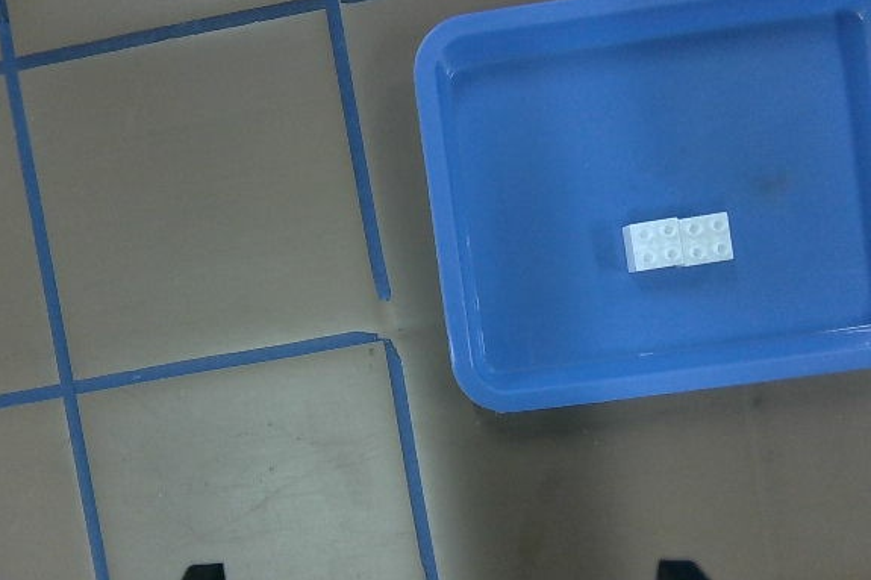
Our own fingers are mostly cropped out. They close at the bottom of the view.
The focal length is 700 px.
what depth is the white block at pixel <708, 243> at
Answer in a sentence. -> The white block at pixel <708, 243> is at a depth of 0.470 m.
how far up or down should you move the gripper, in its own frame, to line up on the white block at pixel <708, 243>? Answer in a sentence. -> From the hand camera's perspective, the white block at pixel <708, 243> is offset from the gripper centerline by 0.074 m up.
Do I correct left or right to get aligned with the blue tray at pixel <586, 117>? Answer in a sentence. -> From the hand's current position, the blue tray is to the right.
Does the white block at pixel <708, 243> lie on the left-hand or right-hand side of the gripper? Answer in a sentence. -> Horizontally, the white block at pixel <708, 243> is offset from the gripper to the right.
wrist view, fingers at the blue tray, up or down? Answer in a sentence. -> Aiming the end effector at the blue tray requires, in the camera image, a move up.
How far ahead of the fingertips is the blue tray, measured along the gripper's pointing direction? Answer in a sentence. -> Along the tool axis, the blue tray sits beyond the tool tip by 0.349 m.
